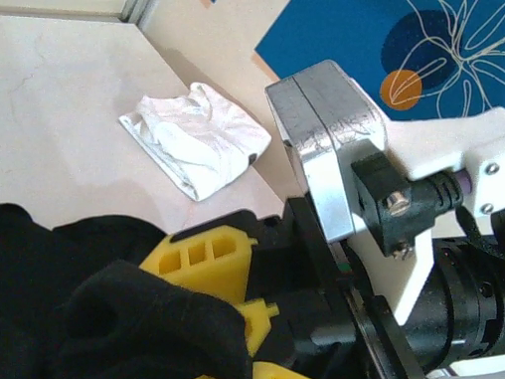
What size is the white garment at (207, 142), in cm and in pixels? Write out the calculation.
Physical span ~ 15.9 cm
Opposite edges: (168, 98), (238, 176)
Span in pixels = sqrt((238 - 168)**2 + (176 - 98)**2) = 105 px
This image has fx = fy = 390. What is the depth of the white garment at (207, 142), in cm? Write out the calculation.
Depth = focal length * physical span / span in pixels = 390 * 15.9 / 105 = 59.1 cm
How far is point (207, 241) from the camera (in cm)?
16.2
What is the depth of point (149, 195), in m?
0.53
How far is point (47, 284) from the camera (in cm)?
35.7
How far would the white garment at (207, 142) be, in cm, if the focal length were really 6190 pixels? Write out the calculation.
Depth = focal length * physical span / span in pixels = 6190 * 15.9 / 105 = 937.3 cm
